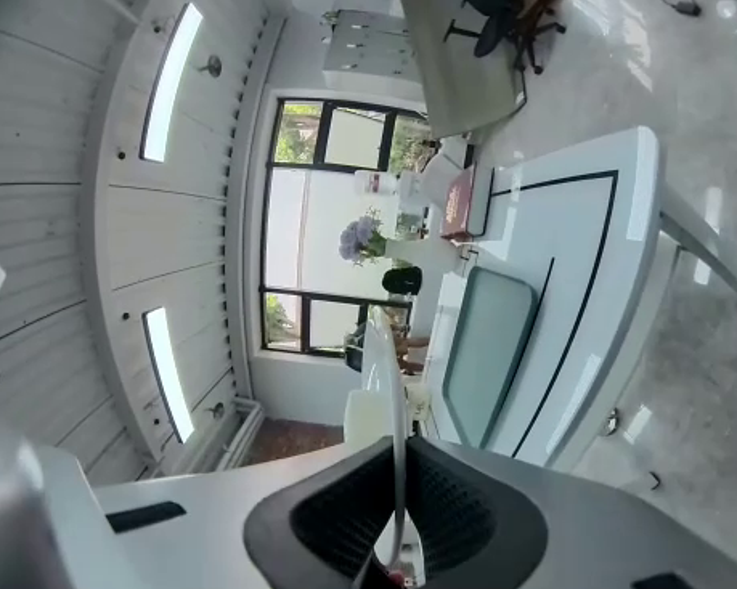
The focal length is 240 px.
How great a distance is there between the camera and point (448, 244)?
2.078 feet

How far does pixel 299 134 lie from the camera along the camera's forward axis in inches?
114.95

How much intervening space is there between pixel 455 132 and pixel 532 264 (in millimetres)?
2353

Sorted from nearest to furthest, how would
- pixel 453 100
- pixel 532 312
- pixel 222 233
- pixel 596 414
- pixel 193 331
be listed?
1. pixel 596 414
2. pixel 532 312
3. pixel 453 100
4. pixel 193 331
5. pixel 222 233

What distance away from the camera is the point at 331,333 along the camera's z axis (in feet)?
11.627

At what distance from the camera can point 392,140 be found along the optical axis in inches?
114.80

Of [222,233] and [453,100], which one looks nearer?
[453,100]

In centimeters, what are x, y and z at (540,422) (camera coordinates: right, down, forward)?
(21.7, 16.2, 23.6)

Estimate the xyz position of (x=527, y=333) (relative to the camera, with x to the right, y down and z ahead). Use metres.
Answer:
(0.224, 0.051, 0.295)

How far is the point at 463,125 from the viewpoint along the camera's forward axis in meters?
1.954

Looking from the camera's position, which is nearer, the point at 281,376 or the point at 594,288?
the point at 594,288

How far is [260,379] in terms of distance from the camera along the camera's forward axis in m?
3.449

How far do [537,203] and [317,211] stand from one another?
312.2 cm

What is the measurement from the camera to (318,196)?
3099 millimetres

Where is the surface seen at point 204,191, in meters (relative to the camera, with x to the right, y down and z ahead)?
(-1.755, -1.110, 2.356)

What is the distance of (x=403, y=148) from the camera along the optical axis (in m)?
2.934

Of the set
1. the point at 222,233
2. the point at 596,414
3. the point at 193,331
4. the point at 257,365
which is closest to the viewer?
the point at 596,414

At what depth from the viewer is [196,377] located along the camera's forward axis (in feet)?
8.127

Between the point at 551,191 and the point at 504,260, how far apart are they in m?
0.147

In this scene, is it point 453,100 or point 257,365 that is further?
point 257,365

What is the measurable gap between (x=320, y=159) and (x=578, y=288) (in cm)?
336.3

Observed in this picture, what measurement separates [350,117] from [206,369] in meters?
3.582

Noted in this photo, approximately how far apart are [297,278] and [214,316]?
1178 millimetres
